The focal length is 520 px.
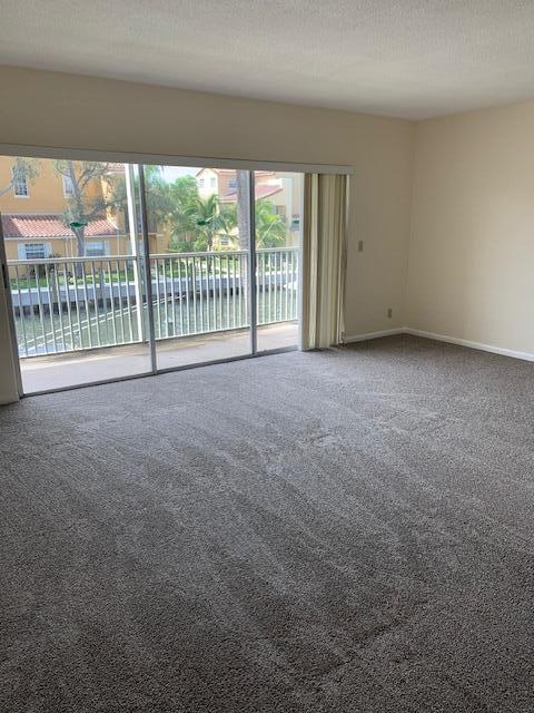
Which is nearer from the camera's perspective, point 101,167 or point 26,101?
point 26,101

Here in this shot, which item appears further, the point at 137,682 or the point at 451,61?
the point at 451,61

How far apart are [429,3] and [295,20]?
67cm

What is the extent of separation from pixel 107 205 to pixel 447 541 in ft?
13.7

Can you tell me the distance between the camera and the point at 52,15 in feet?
8.43

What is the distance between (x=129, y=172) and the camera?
15.4 ft

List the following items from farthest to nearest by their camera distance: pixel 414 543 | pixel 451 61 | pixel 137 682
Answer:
1. pixel 451 61
2. pixel 414 543
3. pixel 137 682

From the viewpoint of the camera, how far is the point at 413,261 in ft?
19.9

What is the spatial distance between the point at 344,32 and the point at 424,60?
81 centimetres

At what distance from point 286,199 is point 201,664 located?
4930 mm

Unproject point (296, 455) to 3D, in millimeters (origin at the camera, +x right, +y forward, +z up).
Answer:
(180, 3166, -602)

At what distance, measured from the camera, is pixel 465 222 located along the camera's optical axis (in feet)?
17.8

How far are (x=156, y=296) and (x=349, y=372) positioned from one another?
7.12ft

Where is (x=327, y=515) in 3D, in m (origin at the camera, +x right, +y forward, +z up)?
(0.30, 2.54, -0.78)

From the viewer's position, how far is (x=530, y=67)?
3.55 meters

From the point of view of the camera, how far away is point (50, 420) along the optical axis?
12.1ft

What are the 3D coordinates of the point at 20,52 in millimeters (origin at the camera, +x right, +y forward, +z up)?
(-1522, 3199, 1872)

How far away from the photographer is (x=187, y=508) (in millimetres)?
2598

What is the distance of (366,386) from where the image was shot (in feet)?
14.4

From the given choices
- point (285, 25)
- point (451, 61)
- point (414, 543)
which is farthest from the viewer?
point (451, 61)

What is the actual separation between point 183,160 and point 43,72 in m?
1.15

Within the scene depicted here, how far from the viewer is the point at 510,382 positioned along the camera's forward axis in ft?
14.6

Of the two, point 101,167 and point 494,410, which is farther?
point 101,167
